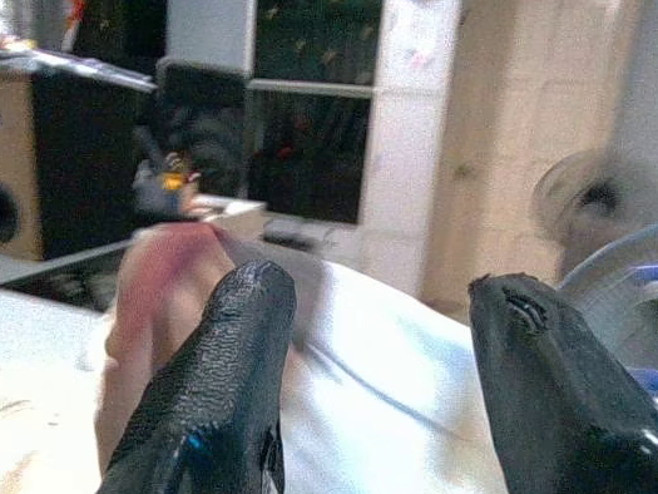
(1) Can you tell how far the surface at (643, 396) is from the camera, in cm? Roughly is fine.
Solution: 6 centimetres
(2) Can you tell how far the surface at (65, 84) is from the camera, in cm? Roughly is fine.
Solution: 91 centimetres
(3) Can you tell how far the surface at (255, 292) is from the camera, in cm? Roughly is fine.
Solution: 8 centimetres
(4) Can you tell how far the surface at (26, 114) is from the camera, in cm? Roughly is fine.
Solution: 87 centimetres
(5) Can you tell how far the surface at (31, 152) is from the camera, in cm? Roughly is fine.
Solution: 88 centimetres
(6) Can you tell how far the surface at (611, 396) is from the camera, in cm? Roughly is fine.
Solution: 6 centimetres
